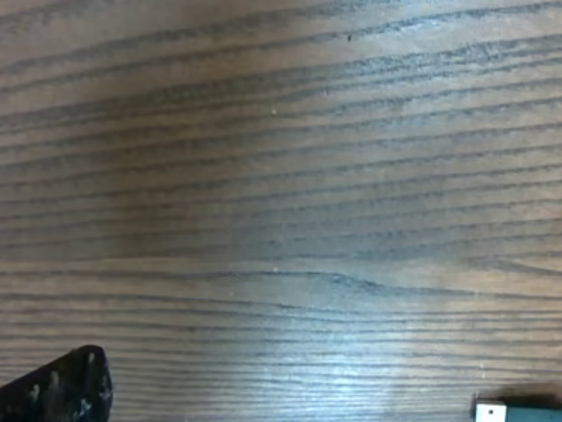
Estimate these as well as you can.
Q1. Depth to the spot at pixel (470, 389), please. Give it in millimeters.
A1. I'd estimate 201 mm.

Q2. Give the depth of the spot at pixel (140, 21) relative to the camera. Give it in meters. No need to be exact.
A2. I'd estimate 0.16 m.

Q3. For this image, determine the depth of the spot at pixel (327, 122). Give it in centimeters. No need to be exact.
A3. Close to 17 cm.

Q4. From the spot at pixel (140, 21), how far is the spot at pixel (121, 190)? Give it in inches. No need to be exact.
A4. Best guess: 2 in.

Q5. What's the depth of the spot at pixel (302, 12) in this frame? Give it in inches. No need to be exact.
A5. The camera is 6 in from the spot at pixel (302, 12).

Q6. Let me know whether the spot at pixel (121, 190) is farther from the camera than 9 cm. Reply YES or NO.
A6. YES

